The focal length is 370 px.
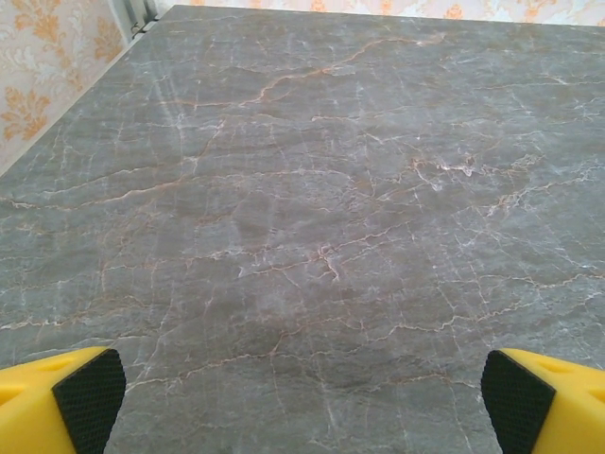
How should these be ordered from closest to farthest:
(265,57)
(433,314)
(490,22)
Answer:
1. (433,314)
2. (265,57)
3. (490,22)

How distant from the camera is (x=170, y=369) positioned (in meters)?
0.163

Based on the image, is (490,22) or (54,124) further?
(490,22)

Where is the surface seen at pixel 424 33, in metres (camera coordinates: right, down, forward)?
(0.119, -0.183, 0.347)

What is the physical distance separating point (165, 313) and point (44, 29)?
32.0 cm

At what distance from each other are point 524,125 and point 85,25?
418mm

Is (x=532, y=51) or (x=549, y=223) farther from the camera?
(x=532, y=51)

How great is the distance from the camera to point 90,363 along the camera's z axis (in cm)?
8.1

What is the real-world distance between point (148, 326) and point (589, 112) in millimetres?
319

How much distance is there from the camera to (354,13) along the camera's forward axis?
0.380 meters

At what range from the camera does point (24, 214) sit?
0.739ft

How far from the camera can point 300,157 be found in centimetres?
24.6

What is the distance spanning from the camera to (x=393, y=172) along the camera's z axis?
23.3 cm

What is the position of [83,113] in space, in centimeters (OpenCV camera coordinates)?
(-16.8, -8.9, 28.9)

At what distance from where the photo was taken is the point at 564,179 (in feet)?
0.731

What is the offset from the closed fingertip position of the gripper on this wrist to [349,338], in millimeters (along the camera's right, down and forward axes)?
(22, 15, 75)

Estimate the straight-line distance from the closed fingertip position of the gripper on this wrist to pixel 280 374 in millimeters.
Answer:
72

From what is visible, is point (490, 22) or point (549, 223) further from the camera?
point (490, 22)

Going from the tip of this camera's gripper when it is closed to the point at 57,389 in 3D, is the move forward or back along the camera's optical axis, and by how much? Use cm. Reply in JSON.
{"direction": "back", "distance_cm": 2.3}

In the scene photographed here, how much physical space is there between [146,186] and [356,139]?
14.2 centimetres

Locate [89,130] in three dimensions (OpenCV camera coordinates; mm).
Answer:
(-156, -72, 275)

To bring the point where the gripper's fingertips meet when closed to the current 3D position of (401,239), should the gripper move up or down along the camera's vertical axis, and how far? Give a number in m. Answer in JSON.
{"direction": "up", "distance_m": 0.028}

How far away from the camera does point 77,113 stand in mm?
289

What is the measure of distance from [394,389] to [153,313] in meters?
0.116

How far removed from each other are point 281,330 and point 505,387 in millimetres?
104

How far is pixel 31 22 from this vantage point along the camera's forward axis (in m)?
0.324

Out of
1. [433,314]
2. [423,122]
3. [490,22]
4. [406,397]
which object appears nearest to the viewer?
[406,397]
